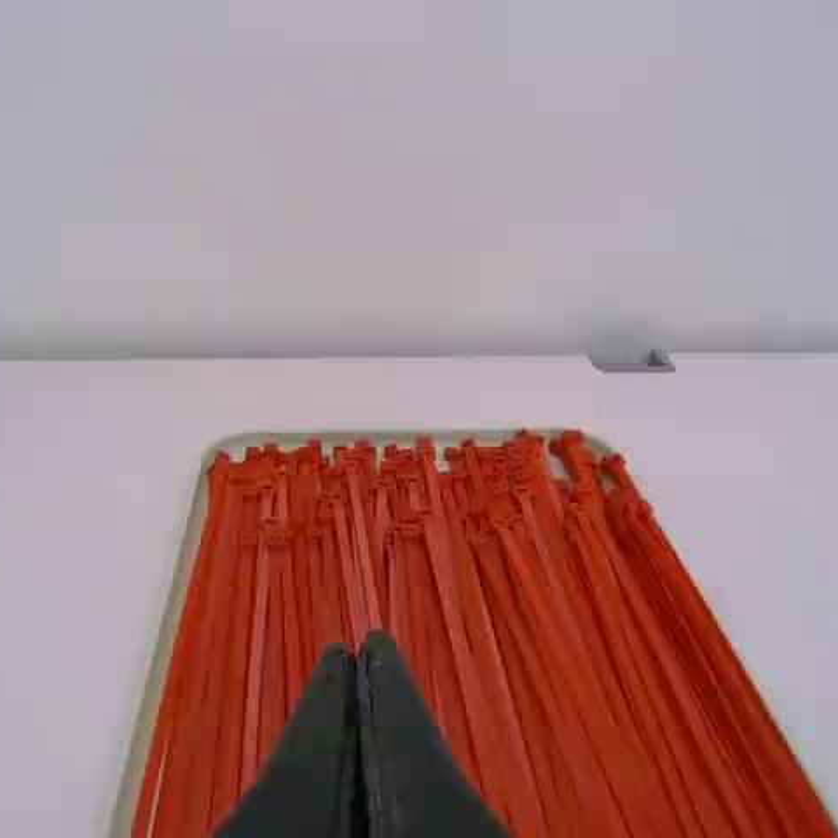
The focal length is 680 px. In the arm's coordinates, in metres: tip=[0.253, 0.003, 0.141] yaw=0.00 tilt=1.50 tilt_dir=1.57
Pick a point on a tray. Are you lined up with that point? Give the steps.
Tray: pixel (168, 610)
Going straight down, the gripper lands: below the image
Error right in the image ≈ -0.092 m
Error up in the image ≈ 0.178 m
Image right, in the arm's axes = (cos(yaw), sin(yaw)) = (cos(0.00), sin(0.00)) = (1.000, 0.000)
Image up, in the arm's axes = (-sin(yaw), cos(yaw)) = (0.000, 1.000)
Move = error right × image right + error up × image up = -0.092 × (1.000, 0.000) + 0.178 × (0.000, 1.000) = (-0.092, 0.178) m
Target = tip + move = (0.253, 0.003) + (-0.092, 0.178) = (0.161, 0.181) m
Distance to move = √((-0.092)² + 0.178²) = 0.200 m
Lined up (within 0.02 m)? 0.200 ≥ 0.02, so no
